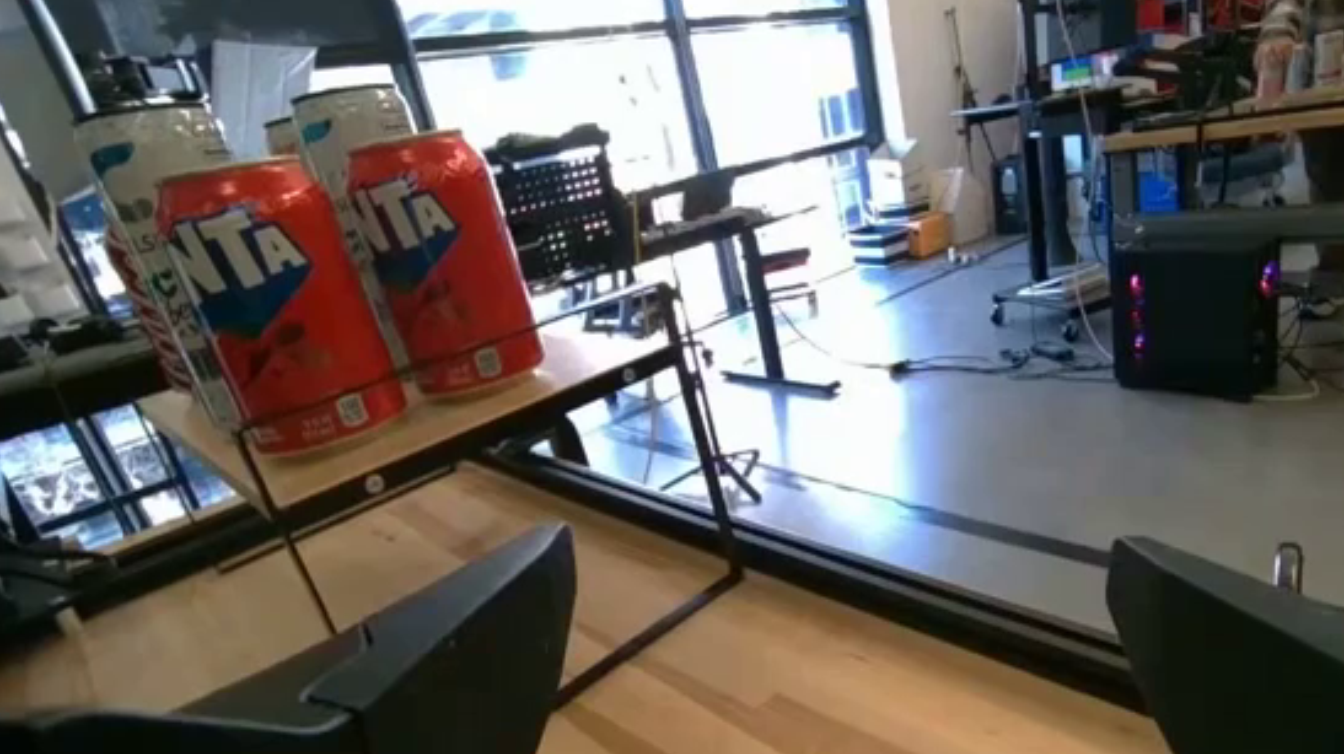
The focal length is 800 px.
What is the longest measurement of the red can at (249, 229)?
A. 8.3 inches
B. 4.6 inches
B

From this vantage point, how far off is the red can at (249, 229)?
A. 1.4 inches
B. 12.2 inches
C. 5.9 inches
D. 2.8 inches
B

